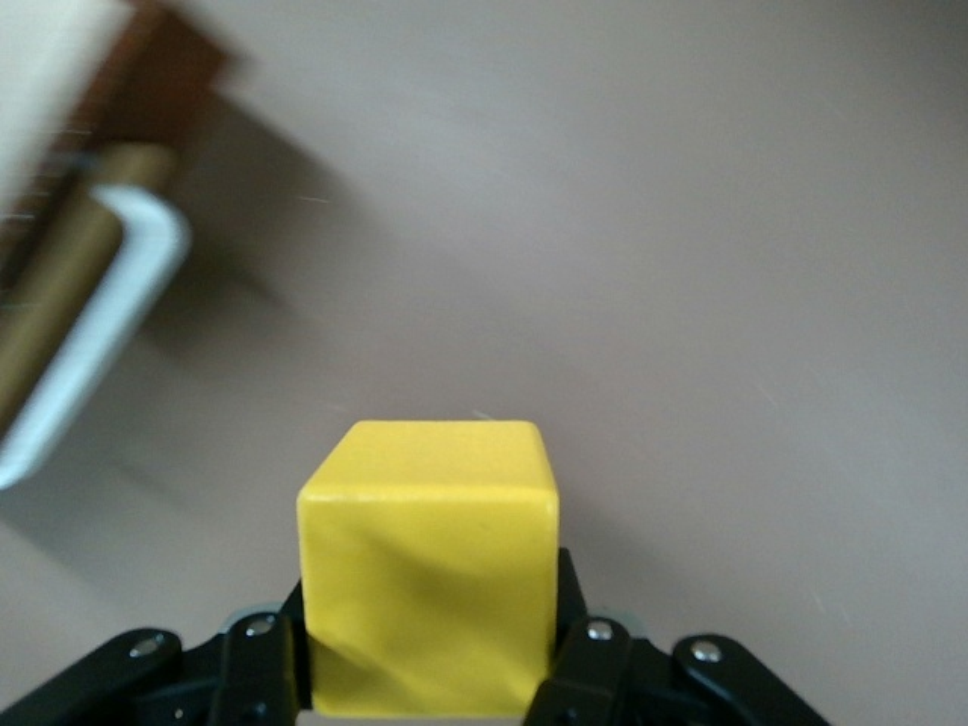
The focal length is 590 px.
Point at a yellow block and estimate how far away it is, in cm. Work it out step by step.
Pixel: (428, 518)
Edges: (301, 568), (555, 568)
Size in the image = 555 - 301 = 254 px
True size ≈ 5.1 cm
Depth = focal length * true size / size in the image = 590 * 5.1 / 254 = 11.8 cm
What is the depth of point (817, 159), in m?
0.381
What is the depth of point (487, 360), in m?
0.407
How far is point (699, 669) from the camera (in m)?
0.102
